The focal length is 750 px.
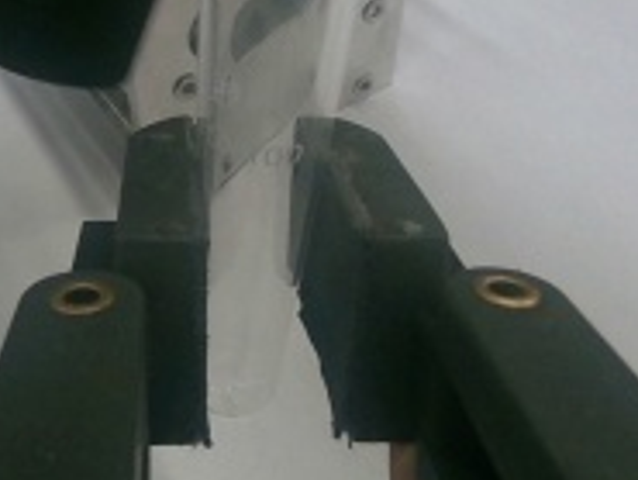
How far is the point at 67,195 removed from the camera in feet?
0.778

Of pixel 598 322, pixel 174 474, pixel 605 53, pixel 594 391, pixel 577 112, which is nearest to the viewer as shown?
pixel 594 391

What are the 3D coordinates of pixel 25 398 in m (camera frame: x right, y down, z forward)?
(-0.024, 0.013, 0.058)

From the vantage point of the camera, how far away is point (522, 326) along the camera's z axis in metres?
0.073

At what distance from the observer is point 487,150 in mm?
259

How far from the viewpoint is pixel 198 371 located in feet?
0.261

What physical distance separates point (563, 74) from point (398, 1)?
0.074 m

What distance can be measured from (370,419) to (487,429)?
2.1cm

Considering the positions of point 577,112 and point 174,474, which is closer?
point 174,474

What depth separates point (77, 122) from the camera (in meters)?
0.259

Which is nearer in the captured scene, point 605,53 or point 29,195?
point 29,195

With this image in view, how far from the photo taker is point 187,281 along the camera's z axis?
0.248ft

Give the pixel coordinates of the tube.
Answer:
(277, 53)

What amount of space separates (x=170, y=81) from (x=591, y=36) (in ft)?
0.572

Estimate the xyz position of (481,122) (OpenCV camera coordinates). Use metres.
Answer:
(0.054, -0.041, 0.268)

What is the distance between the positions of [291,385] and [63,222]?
3.55 inches

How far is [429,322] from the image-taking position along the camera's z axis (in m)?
0.080

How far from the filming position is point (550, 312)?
76mm
